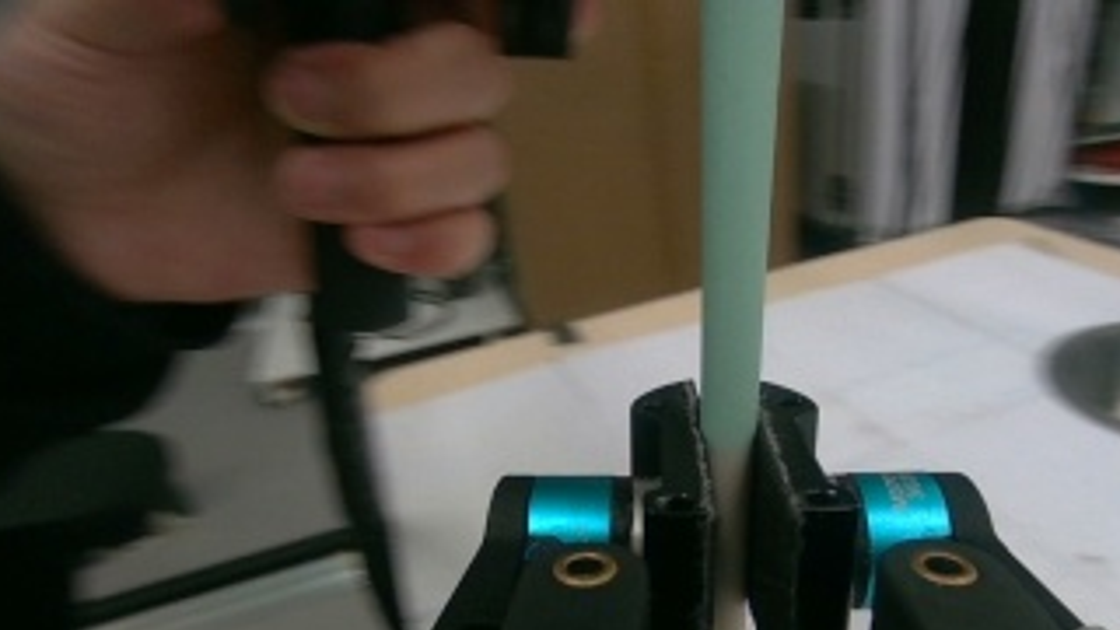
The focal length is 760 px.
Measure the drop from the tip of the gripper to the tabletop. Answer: 157 mm
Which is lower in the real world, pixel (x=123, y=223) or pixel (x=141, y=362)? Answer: Pixel (x=141, y=362)
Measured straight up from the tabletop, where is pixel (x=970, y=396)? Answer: 0 mm
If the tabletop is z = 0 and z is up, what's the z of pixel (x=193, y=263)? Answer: 169 mm
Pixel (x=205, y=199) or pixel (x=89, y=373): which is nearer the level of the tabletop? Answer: Pixel (x=89, y=373)
